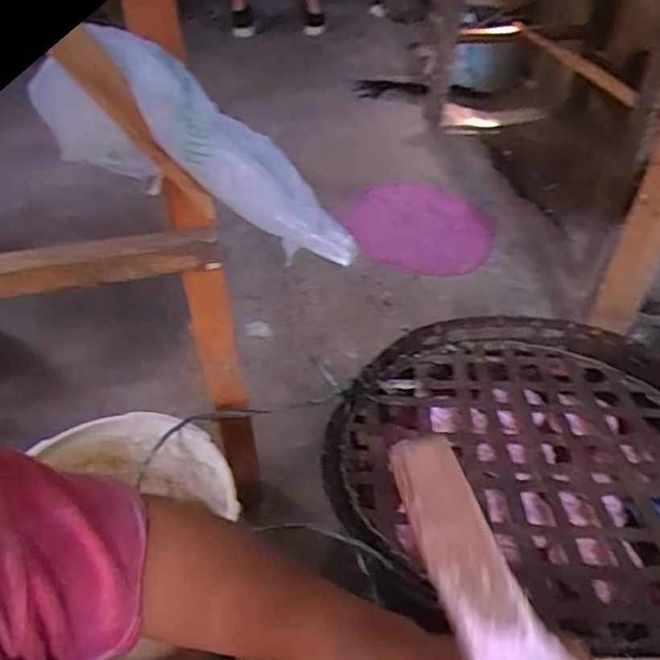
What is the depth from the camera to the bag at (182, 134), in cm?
49.6
